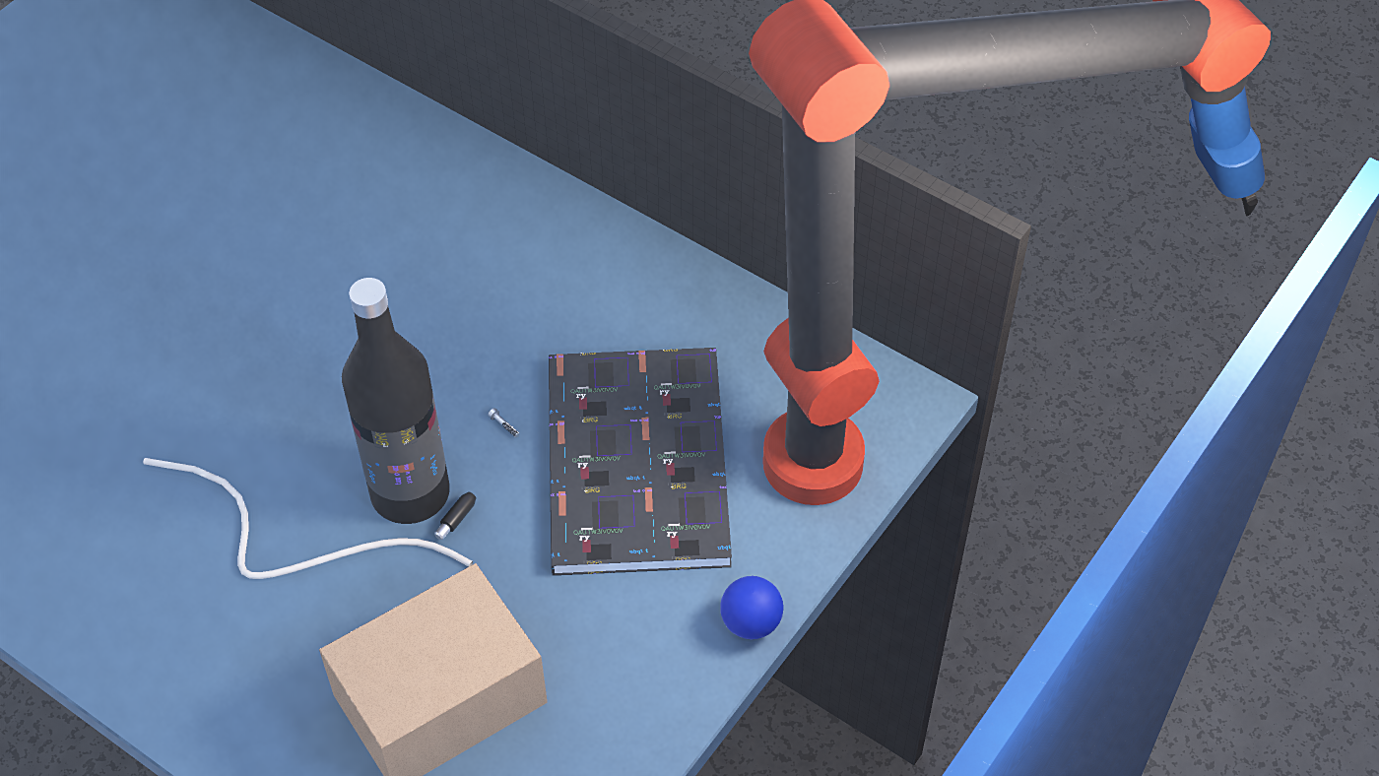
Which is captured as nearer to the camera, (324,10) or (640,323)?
(640,323)

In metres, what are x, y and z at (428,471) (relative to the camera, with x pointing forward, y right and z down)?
(1.820, -0.239, 0.076)

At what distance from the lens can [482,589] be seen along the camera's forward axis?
172.9 cm

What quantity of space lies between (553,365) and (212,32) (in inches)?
25.01

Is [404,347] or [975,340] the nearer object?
[404,347]

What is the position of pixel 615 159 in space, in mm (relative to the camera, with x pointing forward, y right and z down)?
(2057, -77, -237)

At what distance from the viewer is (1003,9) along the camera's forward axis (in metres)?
3.458

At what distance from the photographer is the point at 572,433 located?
1909 millimetres

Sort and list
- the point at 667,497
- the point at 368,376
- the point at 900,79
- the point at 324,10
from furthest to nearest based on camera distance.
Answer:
the point at 324,10
the point at 667,497
the point at 368,376
the point at 900,79

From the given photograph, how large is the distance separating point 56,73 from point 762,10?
152.3 centimetres

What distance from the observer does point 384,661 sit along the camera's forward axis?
5.537ft

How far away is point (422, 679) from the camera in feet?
5.504

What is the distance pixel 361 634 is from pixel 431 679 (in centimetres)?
7.7

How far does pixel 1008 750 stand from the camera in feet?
4.026

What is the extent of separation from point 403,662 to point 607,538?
24.5 cm

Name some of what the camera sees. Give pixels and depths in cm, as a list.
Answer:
- plug (455, 515): 185.8 cm
- book (636, 462): 188.9 cm

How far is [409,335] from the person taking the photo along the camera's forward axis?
78.85 inches

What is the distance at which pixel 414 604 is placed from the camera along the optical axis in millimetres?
1720
